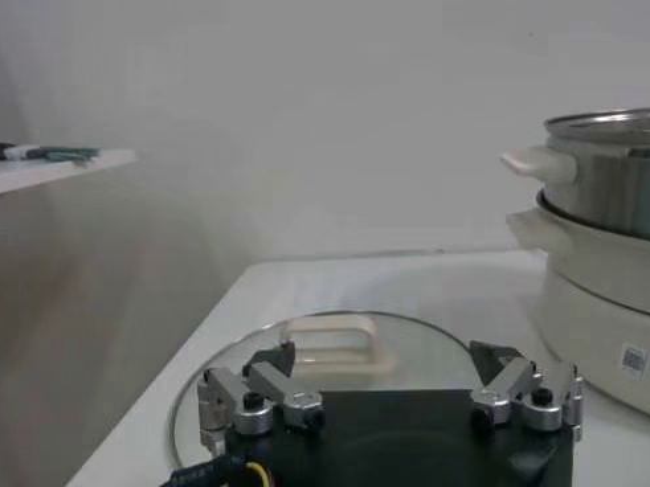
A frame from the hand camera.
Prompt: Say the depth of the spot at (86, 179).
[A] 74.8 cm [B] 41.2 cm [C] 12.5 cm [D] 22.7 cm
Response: [A]

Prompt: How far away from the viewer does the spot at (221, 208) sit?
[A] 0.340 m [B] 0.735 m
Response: [B]

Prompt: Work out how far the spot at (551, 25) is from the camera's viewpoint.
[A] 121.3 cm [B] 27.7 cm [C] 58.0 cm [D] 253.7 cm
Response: [C]

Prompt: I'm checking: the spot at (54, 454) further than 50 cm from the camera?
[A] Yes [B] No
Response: [A]

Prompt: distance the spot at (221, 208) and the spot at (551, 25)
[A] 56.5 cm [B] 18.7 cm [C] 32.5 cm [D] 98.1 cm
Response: [A]

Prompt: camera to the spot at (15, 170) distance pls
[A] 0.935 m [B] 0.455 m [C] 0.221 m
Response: [B]

